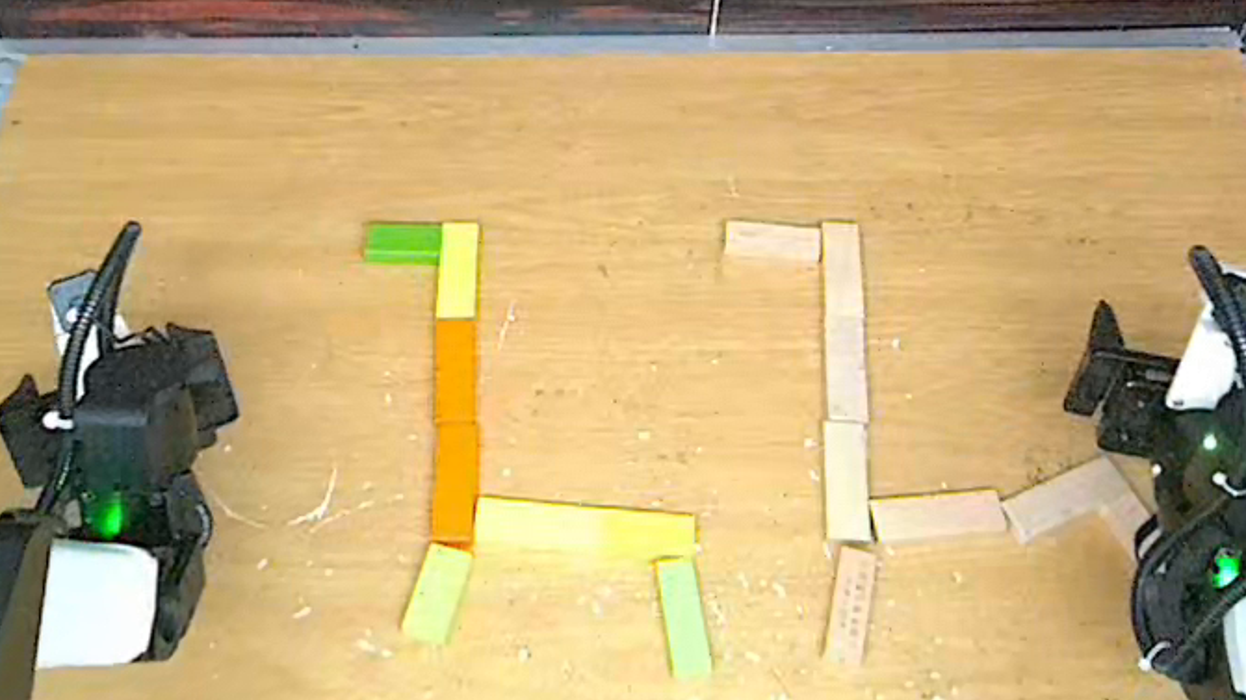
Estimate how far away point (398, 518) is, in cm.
94.2
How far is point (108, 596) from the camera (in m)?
0.649
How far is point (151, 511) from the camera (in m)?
0.738
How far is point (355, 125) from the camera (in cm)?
116.9
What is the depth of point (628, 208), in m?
1.107
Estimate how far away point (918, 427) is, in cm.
98.4
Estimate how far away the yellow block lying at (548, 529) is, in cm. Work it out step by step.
Actual size ≈ 9.9 cm
Edge pixels: (477, 527), (620, 531)
Size in the image = √((620 − 477)² + (531 − 527)²) = 143 px
Focal length ≈ 1360 px
Distance = focal length × actual size / size in the image = 1360 × 9.9 / 143 = 94.2 cm
